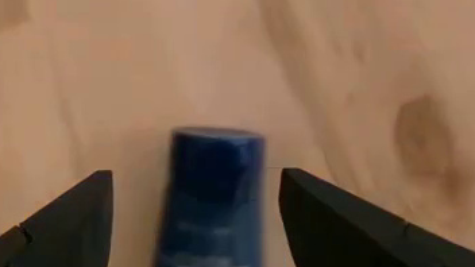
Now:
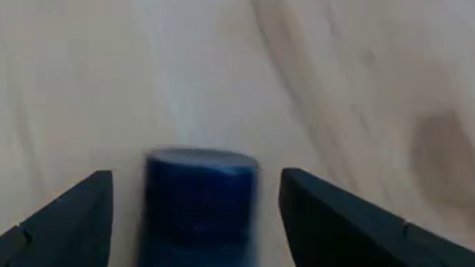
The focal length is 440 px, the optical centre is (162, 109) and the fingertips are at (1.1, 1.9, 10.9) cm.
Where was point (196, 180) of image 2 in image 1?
[213, 150]
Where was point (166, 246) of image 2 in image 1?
[189, 202]
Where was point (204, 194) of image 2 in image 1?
[220, 161]
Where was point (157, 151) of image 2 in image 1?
[179, 128]
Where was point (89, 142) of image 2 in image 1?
[122, 120]
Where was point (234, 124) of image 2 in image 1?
[243, 107]
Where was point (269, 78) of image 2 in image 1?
[274, 68]
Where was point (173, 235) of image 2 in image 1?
[194, 192]
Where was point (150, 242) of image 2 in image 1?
[175, 197]
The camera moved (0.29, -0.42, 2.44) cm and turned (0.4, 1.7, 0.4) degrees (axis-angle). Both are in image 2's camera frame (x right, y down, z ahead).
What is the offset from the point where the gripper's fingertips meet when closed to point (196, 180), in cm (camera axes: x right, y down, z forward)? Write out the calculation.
Match in image 1: (213, 150)
Lens distortion: small
With the camera's turn undone = (213, 150) rotated by (-0.4, -1.7, -0.4) degrees = (200, 153)
Disparity in y = 153 - 180 = -27 px
Pixels from centre = 153 - 109 = 44 px
Depth = (focal length · move down - pixels from centre · move ahead) / disparity = (440 · (-0.42) - 44 · 2.44) / (-27) = (-184.8 - 107.36) / (-27) = -292.16 / (-27) = 10.8 cm
Right of the camera = (x - centre x) · depth / focal length = (196 - 162) · 10.8 / 440 = 0.8 cm
Down from the camera = (y - centre y) · depth / focal length = (180 - 109) · 10.8 / 440 = 1.7 cm
From the fingertips = (right, down, depth) - fingertips = (0.8, 1.7, 10.8) - (1.1, 1.9, 10.9) = (-0.3, -0.2, -0.1) cm
Between the fingers? yes
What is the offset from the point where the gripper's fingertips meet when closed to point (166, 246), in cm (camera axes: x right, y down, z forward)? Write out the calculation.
Match in image 1: (189, 202)
Lens distortion: small
With the camera's turn undone = (189, 202) rotated by (-0.4, -1.7, -0.4) degrees = (177, 205)
Disparity in y = 205 - 246 = -41 px
Pixels from centre = 205 - 109 = 96 px
Depth = (focal length · move down - pixels from centre · move ahead) / disparity = (440 · (-0.42) - 96 · 2.44) / (-41) = (-184.8 - 234.24) / (-41) = -419.04 / (-41) = 10.2 cm
Right of the camera = (x - centre x) · depth / focal length = (166 - 162) · 10.2 / 440 = 0.1 cm
Down from the camera = (y - centre y) · depth / focal length = (246 - 109) · 10.2 / 440 = 3.2 cm
From the fingertips = (right, down, depth) - fingertips = (0.1, 3.2, 10.2) - (1.1, 1.9, 10.9) = (-1.0, 1.3, -0.7) cm
Between the fingers? maybe
